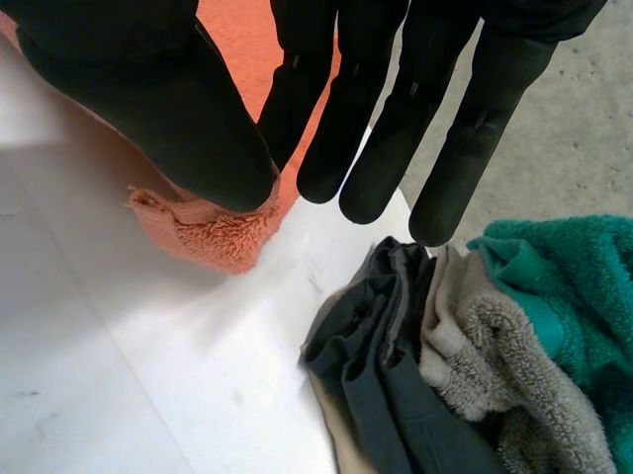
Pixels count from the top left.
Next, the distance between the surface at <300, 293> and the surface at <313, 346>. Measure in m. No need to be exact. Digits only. 0.04
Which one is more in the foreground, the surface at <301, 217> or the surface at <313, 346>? surface at <313, 346>
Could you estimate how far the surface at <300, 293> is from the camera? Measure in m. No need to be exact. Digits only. 0.28
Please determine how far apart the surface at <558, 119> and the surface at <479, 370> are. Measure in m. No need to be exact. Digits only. 0.46
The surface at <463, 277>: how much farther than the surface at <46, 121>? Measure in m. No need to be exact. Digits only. 0.14
